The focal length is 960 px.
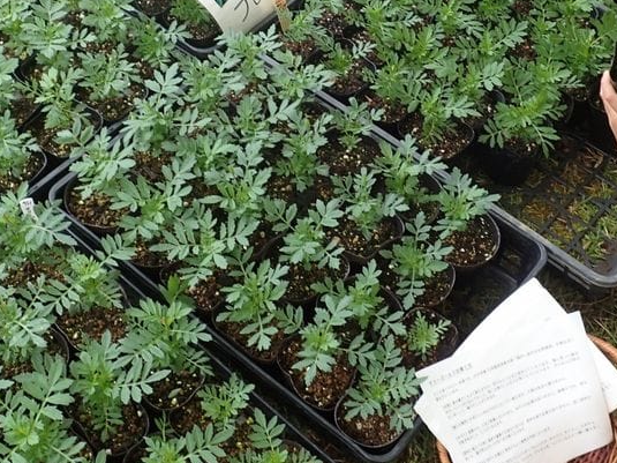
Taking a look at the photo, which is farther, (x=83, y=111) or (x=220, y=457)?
(x=83, y=111)

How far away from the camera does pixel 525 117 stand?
88.7 inches

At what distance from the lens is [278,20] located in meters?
2.54

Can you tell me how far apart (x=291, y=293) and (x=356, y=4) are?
843 mm

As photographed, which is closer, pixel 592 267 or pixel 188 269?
pixel 188 269

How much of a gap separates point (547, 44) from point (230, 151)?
870 millimetres

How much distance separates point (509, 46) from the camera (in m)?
2.36

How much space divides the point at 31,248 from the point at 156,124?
38cm

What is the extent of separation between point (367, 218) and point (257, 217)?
0.24 metres

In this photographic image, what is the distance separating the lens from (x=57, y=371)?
5.93 feet

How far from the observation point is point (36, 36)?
2253mm

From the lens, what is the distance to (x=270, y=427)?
192 centimetres

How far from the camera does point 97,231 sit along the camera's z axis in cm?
221

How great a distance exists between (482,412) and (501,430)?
0.17ft

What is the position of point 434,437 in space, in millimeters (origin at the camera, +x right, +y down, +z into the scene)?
(285, 457, 2206)

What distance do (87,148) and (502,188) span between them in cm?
109

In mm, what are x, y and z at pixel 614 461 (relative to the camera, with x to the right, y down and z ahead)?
(665, 495, 2119)

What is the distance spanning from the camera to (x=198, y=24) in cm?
250

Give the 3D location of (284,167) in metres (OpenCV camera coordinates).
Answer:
(-0.05, -0.15, 2.17)

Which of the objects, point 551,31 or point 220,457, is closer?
point 220,457

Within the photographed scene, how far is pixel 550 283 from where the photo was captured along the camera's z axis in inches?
97.0
